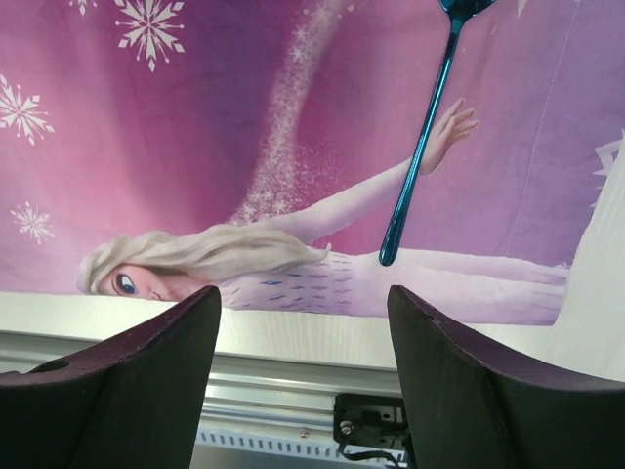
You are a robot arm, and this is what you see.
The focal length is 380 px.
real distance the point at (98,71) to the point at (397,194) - 20 centimetres
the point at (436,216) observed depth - 25 centimetres
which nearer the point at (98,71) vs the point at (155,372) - the point at (155,372)
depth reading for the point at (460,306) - 29 centimetres
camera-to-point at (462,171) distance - 23 centimetres
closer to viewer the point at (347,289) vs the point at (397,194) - the point at (397,194)
